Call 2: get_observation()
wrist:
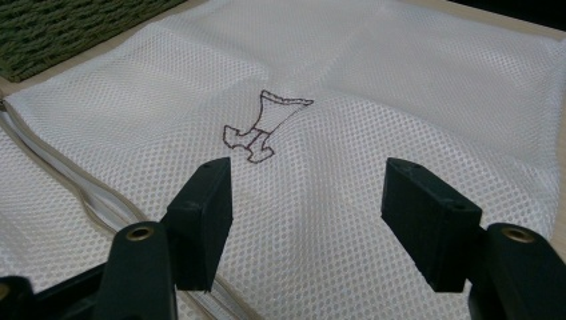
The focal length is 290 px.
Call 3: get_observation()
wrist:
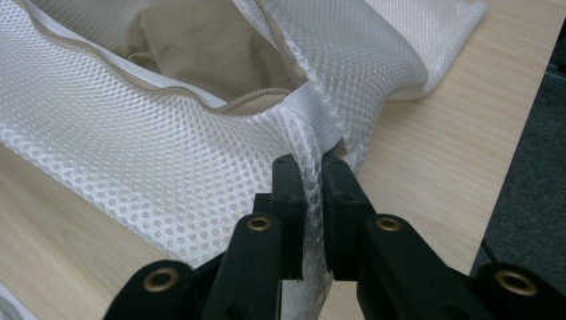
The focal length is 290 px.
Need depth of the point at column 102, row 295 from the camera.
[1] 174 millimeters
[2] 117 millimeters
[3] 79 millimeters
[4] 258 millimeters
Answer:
4
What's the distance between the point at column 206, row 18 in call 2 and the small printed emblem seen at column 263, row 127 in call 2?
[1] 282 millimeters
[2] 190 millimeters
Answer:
2
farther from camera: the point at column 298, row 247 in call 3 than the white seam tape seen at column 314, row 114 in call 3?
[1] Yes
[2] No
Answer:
2
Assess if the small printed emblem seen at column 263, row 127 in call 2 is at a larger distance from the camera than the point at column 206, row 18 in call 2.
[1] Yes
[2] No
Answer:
2
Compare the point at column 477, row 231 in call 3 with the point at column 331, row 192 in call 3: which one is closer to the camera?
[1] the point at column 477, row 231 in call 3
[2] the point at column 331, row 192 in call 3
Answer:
2
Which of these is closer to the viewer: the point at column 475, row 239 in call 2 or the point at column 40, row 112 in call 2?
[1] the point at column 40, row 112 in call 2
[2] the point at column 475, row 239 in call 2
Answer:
2
